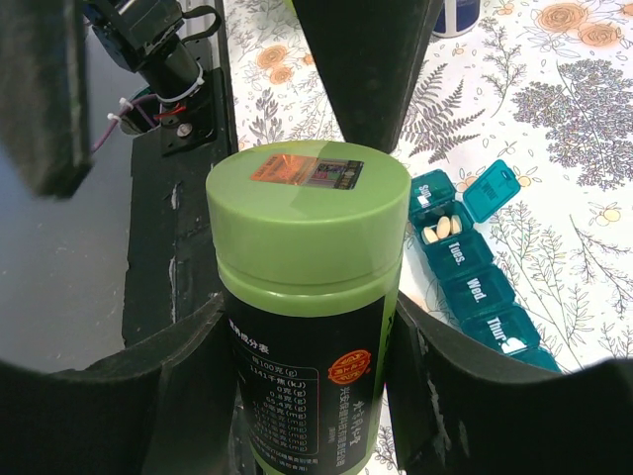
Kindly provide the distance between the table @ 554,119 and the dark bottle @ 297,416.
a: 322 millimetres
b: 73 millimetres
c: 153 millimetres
a
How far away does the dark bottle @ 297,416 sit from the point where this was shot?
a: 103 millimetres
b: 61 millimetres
a
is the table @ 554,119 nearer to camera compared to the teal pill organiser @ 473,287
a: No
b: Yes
a
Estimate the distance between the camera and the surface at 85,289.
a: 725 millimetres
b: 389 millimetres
b
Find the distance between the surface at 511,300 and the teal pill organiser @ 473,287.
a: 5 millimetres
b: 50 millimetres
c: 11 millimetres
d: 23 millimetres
d
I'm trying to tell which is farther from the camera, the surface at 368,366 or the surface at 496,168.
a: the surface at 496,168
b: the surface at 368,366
a
